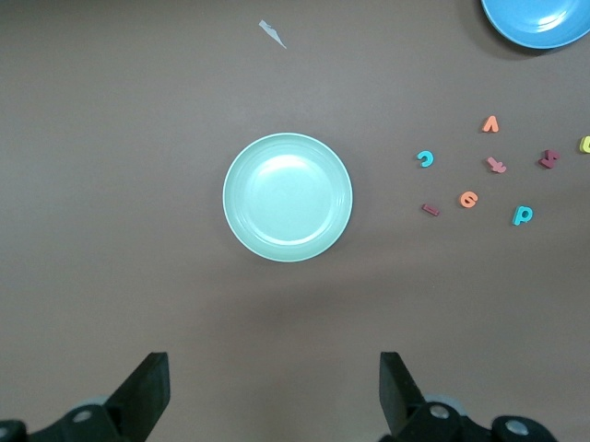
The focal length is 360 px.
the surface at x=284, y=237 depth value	57 cm.
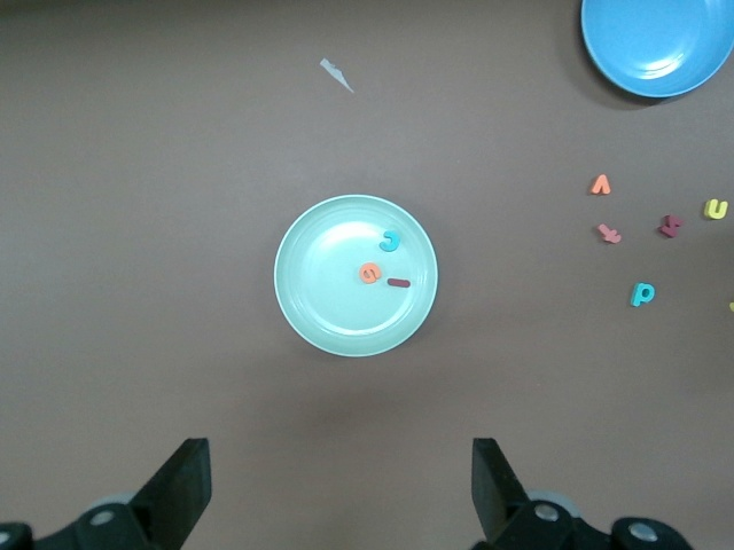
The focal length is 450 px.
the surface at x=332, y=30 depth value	54 cm.
